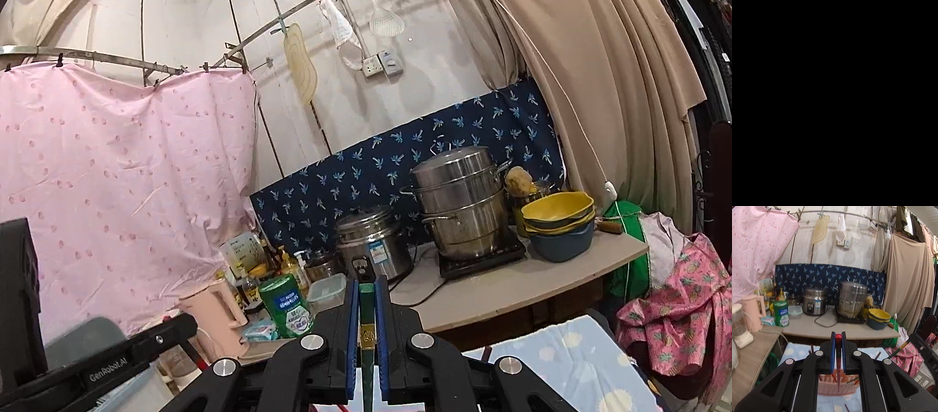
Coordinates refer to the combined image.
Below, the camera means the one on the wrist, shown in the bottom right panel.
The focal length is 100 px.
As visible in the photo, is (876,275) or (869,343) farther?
(876,275)

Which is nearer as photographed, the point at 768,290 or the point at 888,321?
the point at 888,321

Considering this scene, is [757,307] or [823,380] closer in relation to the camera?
[823,380]

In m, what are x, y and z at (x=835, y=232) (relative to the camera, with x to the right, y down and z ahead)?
(-0.011, -1.009, 0.991)

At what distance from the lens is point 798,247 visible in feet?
3.364

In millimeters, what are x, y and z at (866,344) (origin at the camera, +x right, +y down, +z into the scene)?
(318, 359, 911)

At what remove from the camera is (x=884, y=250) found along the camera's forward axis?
38.54 inches

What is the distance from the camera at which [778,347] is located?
66.6 centimetres

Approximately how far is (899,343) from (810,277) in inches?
50.16

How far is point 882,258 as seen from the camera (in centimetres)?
103.6

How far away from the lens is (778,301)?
68.8 cm

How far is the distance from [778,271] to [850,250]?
3.137 feet

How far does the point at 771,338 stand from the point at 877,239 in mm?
1581

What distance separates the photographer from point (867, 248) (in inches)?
43.82

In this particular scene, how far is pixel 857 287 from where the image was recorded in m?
0.800

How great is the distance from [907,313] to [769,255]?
1.907 m

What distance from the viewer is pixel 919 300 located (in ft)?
3.134
